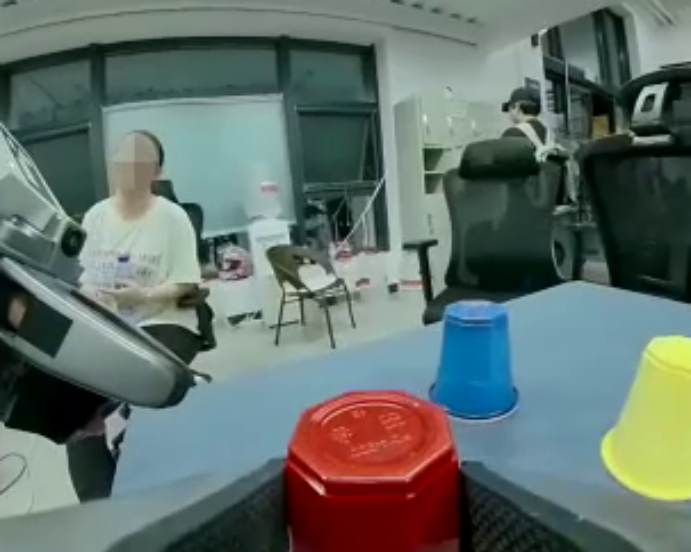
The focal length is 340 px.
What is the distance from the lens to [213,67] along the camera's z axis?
288.8cm

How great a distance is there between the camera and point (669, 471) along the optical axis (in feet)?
0.410

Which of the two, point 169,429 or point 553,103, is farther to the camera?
point 553,103

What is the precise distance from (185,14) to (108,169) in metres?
1.455

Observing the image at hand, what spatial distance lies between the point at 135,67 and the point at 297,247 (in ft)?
7.386

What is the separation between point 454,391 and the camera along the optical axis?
242 mm

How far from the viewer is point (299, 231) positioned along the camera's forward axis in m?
3.353

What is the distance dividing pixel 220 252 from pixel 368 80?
2.311 meters

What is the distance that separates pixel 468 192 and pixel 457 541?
156.7 cm

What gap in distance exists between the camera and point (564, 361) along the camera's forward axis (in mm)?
296

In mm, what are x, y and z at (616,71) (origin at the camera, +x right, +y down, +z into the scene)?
(4815, -3834, 4696)

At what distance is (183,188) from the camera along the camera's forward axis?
2955 mm

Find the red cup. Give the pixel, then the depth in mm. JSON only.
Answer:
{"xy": [370, 518], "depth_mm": 70}

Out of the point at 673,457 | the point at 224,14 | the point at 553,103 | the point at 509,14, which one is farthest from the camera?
the point at 553,103

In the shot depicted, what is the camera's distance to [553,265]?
1.268 metres

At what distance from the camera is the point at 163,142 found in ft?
9.300

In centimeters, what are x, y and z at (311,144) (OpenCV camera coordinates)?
(-34.7, -129.8, 332.5)

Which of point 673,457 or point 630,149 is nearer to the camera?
point 673,457
